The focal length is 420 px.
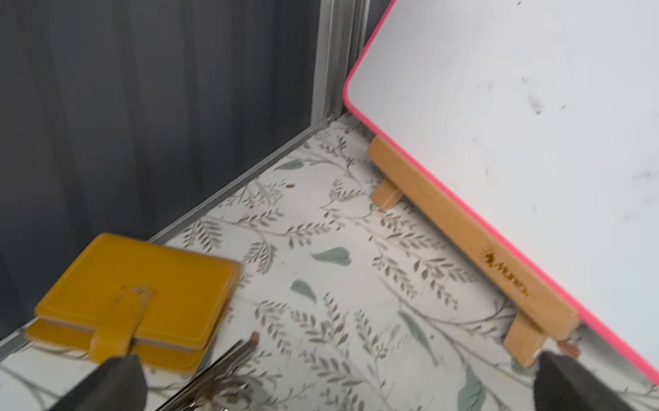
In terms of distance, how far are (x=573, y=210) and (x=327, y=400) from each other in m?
0.186

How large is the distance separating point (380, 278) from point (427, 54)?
18.8 cm

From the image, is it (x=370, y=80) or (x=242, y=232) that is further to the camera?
(x=370, y=80)

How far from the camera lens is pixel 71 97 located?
259 mm

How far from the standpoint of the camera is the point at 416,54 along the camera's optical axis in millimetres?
368

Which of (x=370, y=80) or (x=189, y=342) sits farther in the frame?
(x=370, y=80)

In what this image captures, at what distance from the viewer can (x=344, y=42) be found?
0.500m

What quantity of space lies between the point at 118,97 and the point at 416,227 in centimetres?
25.6

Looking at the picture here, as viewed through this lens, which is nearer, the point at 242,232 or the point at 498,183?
the point at 498,183

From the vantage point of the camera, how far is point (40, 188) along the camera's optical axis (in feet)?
0.880

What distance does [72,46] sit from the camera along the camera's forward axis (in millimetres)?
244

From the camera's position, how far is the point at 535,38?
29.3cm

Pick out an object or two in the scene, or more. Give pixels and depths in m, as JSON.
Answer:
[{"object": "yellow wallet", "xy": [139, 302], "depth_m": 0.271}, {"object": "whiteboard", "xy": [640, 91], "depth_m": 0.245}]

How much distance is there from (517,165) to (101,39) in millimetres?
291

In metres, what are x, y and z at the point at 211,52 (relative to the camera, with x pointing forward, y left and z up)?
(0.342, 0.101, 0.123)

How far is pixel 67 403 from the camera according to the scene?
0.271ft

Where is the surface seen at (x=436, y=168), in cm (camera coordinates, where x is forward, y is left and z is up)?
(33.9, -8.8, 3.0)

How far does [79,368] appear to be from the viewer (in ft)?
0.847
